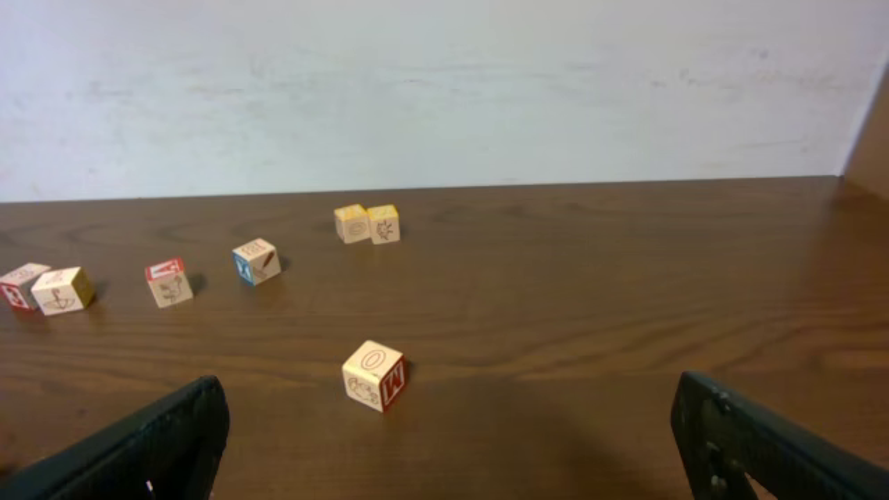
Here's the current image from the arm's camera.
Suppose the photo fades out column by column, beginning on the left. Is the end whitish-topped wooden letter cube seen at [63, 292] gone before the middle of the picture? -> yes
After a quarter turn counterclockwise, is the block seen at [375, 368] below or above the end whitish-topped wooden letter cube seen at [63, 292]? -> above
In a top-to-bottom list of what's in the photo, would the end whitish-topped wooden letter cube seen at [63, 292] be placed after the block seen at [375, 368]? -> no
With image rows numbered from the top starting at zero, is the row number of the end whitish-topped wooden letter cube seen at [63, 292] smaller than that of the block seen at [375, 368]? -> yes
